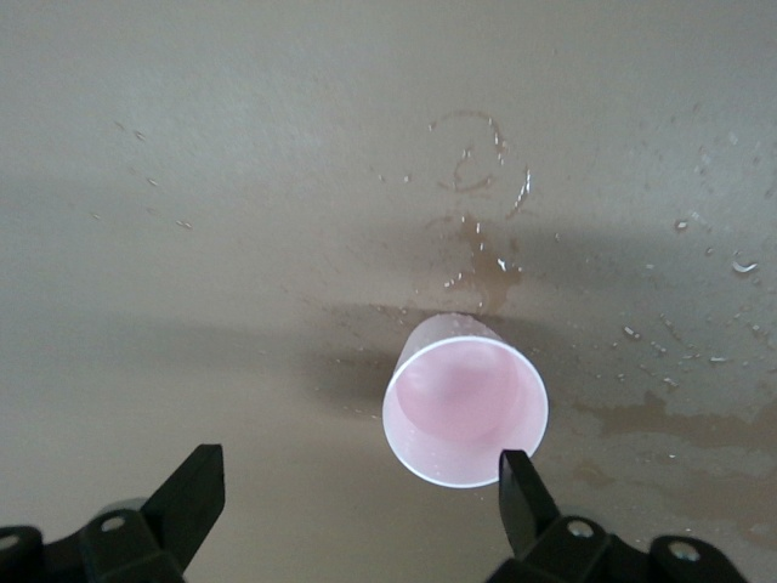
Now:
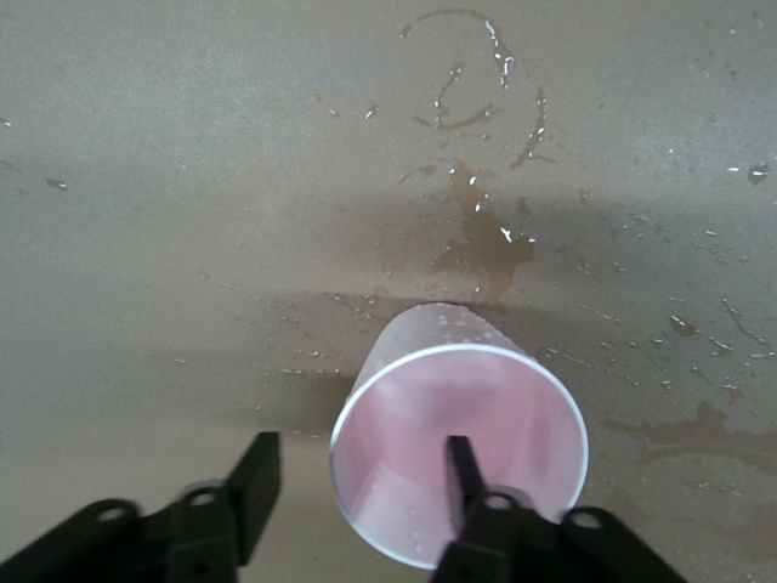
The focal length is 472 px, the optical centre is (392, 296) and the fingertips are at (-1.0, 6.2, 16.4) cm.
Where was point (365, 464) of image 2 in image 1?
[401, 423]
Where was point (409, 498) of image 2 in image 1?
[430, 445]
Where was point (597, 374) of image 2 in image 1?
[568, 368]
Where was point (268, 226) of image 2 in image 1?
[332, 256]
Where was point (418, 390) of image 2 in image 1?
[436, 376]
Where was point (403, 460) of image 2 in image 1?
[426, 421]
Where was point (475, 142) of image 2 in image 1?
[480, 201]
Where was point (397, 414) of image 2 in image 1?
[422, 390]
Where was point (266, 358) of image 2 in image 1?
[326, 352]
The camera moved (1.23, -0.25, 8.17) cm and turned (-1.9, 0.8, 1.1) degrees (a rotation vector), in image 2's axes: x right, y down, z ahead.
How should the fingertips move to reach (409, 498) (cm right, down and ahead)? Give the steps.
Same point in image 1: (430, 445)
Lens distortion: small
With the camera's turn undone = (430, 445) rotated by (1.9, -0.8, -1.1) degrees = (426, 427)
Parallax in y = 427 - 498 = -71 px
Pixels from centre = 427 - 296 = 131 px
Depth = (focal length * move down - pixels from centre * move ahead) / parallax = (472 * (-0.25) - 131 * 8.17) / (-71) = (-118 - 1070.27) / (-71) = -1188.27 / (-71) = 16.7 cm
Right of the camera = (x - centre x) * depth / focal length = (409 - 392) * 16.7 / 472 = 0.6 cm
Down from the camera = (y - centre y) * depth / focal length = (498 - 296) * 16.7 / 472 = 7.1 cm
From the fingertips = (right, down, depth) - fingertips = (0.6, 7.1, 16.7) - (-1.0, 6.2, 16.4) = (1.6, 0.9, 0.3) cm
Between the fingers? maybe
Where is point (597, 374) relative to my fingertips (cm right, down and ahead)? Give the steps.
Same point in image 1: (568, 368)
Lens distortion: small
With the camera's turn undone = (568, 368) rotated by (1.9, -0.8, -1.1) degrees = (561, 348)
Parallax in x = 561 - 597 = -36 px
Pixels from centre = 561 - 392 = 169 px
Depth = (focal length * move right - pixels from centre * move ahead) / parallax = (472 * 1.23 - 169 * 8.17) / (-36) = (580.56 - 1380.73) / (-36) = -800.17 / (-36) = 22.2 cm
Right of the camera = (x - centre x) * depth / focal length = (597 - 392) * 22.2 / 472 = 9.6 cm
Down from the camera = (y - centre y) * depth / focal length = (374 - 296) * 22.2 / 472 = 3.7 cm
From the fingertips = (right, down, depth) - fingertips = (9.6, 3.7, 22.2) - (-1.0, 6.2, 16.4) = (10.6, -2.5, 5.8) cm
Between the fingers? no
